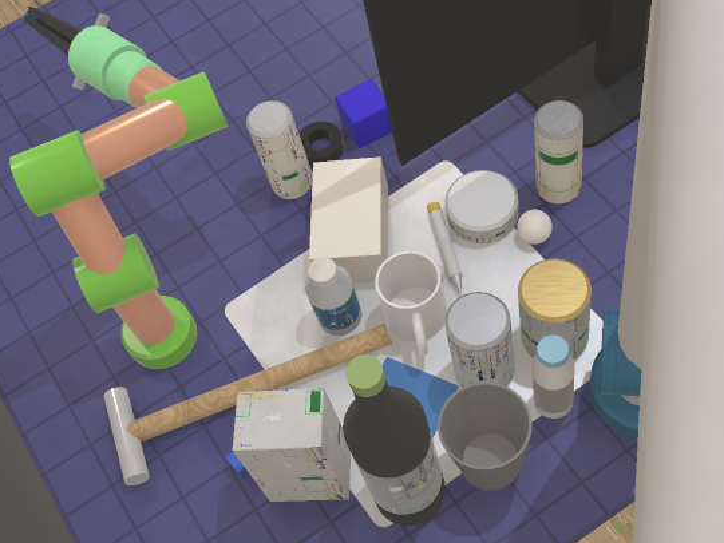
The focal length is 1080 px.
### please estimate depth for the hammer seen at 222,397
roughly 118 centimetres

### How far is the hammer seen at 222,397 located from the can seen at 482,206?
roughly 37 centimetres

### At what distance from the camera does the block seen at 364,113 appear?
roughly 132 centimetres

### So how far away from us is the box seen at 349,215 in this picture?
roughly 123 centimetres

